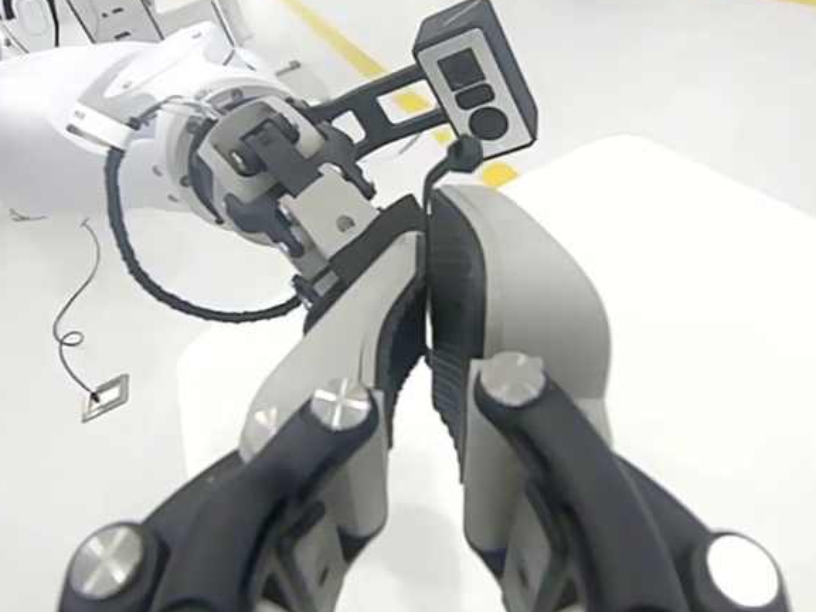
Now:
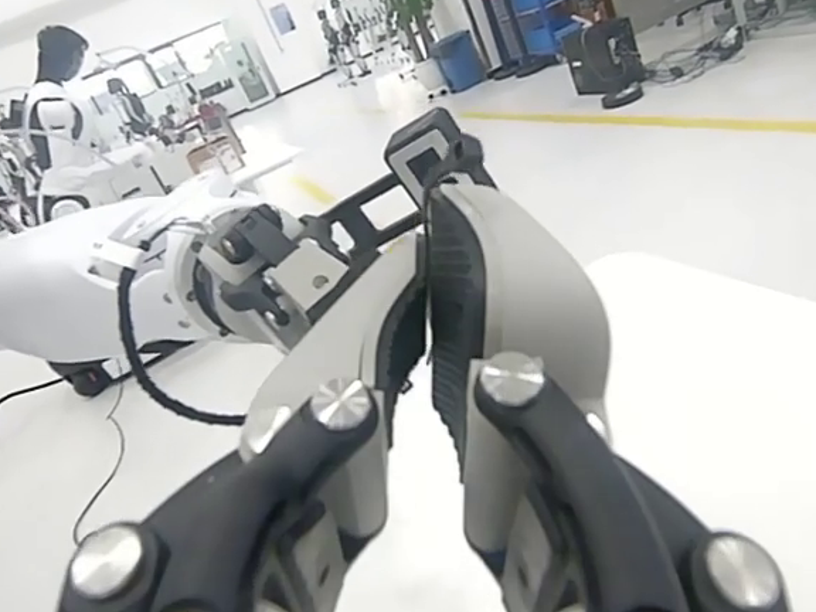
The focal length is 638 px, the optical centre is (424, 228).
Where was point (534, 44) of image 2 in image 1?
out of view
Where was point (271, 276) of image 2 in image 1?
[287, 205]
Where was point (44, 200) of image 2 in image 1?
out of view
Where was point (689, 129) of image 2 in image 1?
out of view
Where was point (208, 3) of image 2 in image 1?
out of view
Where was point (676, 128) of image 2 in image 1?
out of view
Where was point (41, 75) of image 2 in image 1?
out of view
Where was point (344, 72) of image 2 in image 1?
out of view
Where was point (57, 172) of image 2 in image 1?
out of view
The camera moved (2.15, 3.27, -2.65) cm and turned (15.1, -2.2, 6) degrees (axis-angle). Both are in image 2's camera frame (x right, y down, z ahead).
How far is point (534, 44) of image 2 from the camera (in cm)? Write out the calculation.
Match in image 1: out of view, so can't triangulate
Depth ≈ 495.0 cm
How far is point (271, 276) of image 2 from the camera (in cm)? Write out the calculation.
Match in image 1: (287, 205)
Lens distortion: small
Corrected for the turn = (287, 205) rotated by (-15.1, 2.2, -6) degrees = (316, 389)
Shift in y = 389 - 276 = 113 px
Pixels from centre = 389 - 228 = 161 px
Depth = (focal length * move down - pixels from centre * move ahead) / shift = (638 * 3.27 - 161 * (-2.65)) / 113 = (2086.26 - (-426.65)) / 113 = 2512.91 / 113 = 22.2 cm
